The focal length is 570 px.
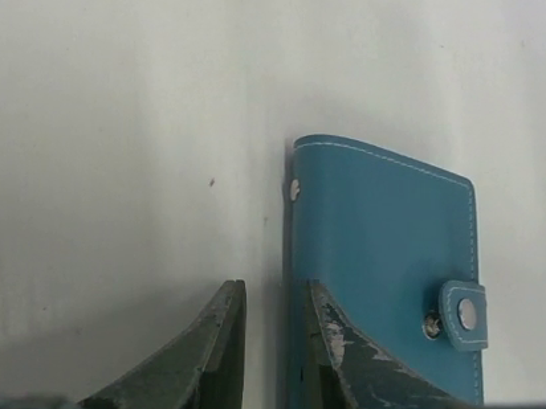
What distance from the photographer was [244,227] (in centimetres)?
16.4

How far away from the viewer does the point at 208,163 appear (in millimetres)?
160

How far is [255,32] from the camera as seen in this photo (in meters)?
0.180

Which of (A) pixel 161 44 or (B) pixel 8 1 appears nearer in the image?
(B) pixel 8 1

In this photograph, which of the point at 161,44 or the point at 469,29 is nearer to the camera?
the point at 161,44

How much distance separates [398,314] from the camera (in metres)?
0.170

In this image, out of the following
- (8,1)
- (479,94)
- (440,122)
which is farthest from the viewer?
(479,94)

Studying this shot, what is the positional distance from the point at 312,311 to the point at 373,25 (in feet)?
0.449

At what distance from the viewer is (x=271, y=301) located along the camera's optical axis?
0.165 m

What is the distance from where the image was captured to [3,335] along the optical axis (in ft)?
0.394

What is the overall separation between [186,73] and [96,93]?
0.092ft

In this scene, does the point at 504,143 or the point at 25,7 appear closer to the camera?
the point at 25,7

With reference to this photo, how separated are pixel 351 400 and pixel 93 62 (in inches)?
4.29

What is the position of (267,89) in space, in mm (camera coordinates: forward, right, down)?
(179, -2, -36)

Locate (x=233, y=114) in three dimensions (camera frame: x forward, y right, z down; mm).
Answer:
(169, -11, -26)

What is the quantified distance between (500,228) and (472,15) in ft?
0.329

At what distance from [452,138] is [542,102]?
0.302ft

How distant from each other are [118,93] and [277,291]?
0.070 m

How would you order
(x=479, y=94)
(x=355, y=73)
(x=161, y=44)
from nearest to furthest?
(x=161, y=44) → (x=355, y=73) → (x=479, y=94)

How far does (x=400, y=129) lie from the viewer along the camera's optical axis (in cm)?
21.7

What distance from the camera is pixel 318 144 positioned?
0.542 feet

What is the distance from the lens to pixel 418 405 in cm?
7.0

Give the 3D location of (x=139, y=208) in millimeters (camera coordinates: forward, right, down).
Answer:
(145, -34, 1)
